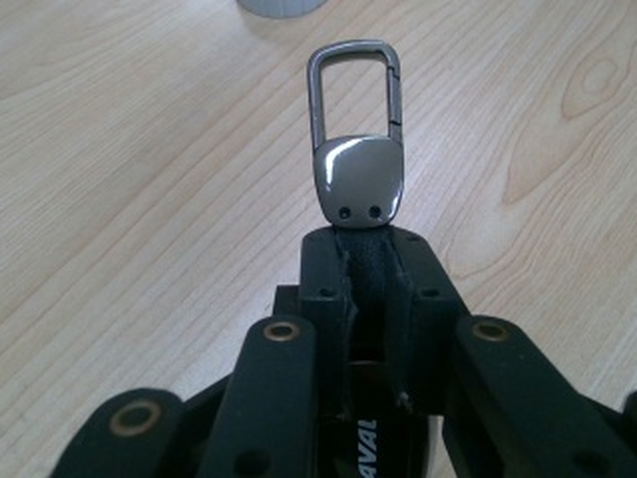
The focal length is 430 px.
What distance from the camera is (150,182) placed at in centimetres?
20.2

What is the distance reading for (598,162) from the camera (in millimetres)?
194

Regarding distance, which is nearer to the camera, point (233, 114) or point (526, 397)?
point (526, 397)

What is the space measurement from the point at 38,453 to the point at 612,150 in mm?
272

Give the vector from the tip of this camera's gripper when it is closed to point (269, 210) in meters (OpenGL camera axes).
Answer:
(-0.031, 0.020, -0.081)

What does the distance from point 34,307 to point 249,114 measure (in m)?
0.129

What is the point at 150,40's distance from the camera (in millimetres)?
232

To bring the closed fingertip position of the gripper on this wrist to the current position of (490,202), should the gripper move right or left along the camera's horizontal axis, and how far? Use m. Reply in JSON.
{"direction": "right", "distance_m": 0.067}

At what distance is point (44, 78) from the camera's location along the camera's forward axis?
0.744 feet

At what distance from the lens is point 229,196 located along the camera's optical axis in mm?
197

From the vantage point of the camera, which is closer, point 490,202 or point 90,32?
point 490,202

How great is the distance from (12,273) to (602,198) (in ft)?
0.856

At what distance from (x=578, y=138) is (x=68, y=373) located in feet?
0.802

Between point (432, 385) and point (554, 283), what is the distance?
0.121 m

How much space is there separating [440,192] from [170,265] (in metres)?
0.123

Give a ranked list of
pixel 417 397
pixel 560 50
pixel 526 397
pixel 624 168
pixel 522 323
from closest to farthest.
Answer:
1. pixel 526 397
2. pixel 417 397
3. pixel 522 323
4. pixel 624 168
5. pixel 560 50

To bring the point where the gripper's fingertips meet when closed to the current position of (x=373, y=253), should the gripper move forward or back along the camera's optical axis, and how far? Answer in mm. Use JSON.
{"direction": "back", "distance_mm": 17}

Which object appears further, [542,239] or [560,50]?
[560,50]

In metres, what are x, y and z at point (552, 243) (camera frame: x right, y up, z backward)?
(0.098, -0.002, -0.181)

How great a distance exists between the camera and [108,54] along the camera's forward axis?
230 millimetres

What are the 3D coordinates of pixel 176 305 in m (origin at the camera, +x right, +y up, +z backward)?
(-0.060, -0.028, -0.181)

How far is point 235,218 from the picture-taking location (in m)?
0.194

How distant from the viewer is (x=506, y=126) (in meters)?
0.203

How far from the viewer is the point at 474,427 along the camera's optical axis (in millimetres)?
69

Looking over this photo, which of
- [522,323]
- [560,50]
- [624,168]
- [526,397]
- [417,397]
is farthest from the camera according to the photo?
[560,50]

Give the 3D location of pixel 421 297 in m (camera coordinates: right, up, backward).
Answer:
(0.018, -0.010, -0.076)

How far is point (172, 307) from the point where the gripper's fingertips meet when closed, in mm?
99
